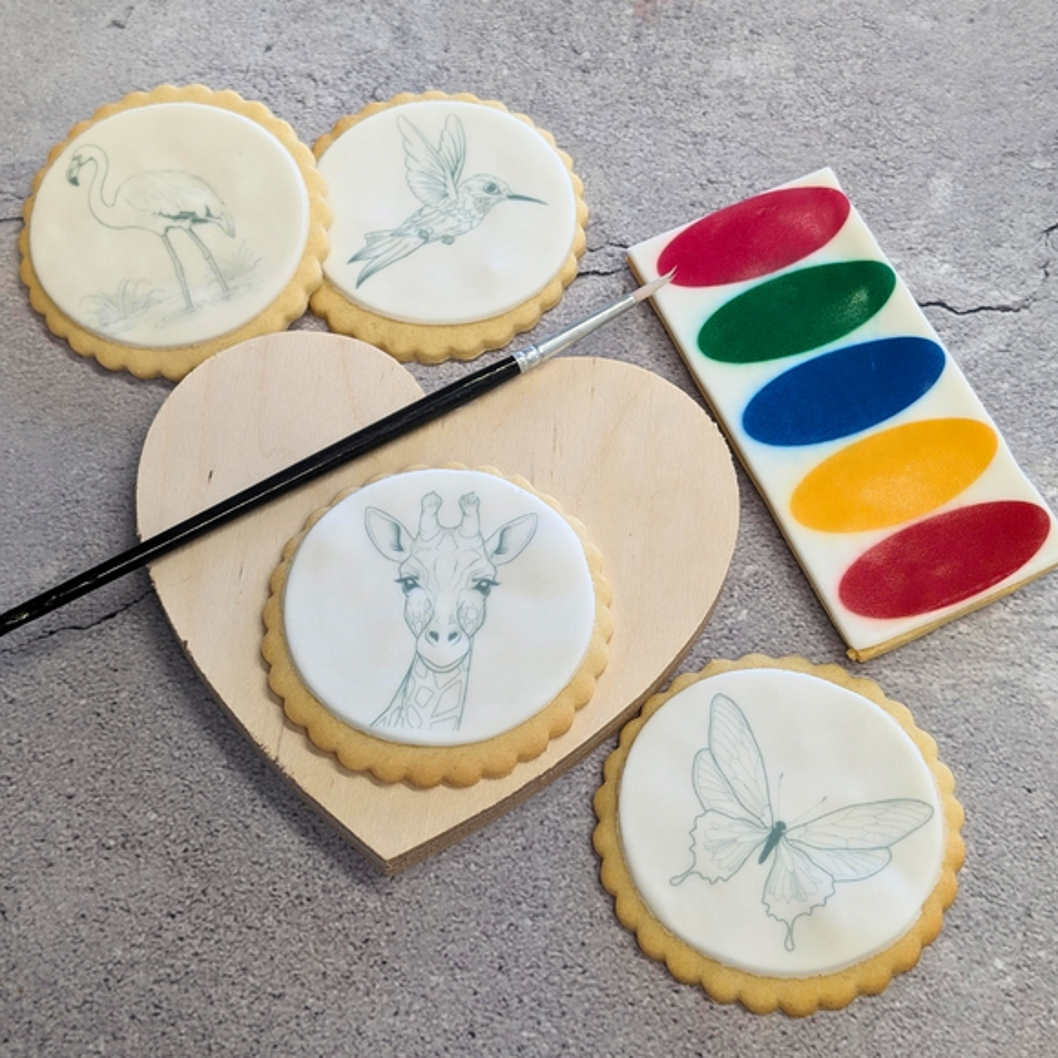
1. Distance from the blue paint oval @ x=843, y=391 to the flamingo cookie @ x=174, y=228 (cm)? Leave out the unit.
14.3
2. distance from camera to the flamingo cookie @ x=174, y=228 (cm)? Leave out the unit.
36.7
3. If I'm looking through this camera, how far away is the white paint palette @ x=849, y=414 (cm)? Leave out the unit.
35.7
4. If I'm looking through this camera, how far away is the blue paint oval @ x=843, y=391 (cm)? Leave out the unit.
35.9
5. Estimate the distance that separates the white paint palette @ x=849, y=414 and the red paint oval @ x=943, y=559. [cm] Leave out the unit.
3.5
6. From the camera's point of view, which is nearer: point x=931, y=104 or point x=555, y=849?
point x=555, y=849
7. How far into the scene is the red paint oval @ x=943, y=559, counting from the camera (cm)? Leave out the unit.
34.7
